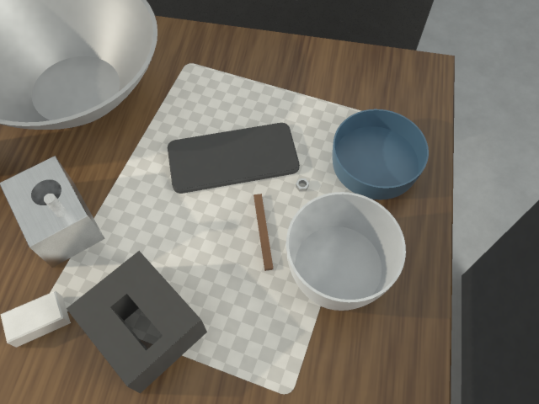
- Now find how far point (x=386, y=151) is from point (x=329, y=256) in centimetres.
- 15.0 cm.
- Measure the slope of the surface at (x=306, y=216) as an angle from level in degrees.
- 83°.
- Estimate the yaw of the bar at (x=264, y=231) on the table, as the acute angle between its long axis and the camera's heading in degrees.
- 8°.
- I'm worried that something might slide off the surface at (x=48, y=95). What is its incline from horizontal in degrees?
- 0°.
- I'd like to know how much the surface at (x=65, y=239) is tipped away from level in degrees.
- 90°.
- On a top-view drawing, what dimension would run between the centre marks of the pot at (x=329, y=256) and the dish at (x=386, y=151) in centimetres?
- 13.8 cm.
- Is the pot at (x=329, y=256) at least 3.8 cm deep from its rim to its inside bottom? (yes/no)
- Yes.
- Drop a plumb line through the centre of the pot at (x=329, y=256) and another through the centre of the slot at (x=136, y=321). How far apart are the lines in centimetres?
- 19.7 cm.
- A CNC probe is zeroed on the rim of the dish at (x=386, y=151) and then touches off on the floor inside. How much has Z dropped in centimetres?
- 2.7 cm.
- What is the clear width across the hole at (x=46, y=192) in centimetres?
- 2.9 cm.
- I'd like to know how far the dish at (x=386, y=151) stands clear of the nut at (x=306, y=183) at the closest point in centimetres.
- 3.3 cm.
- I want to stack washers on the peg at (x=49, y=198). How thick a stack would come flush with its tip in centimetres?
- 2.9 cm.
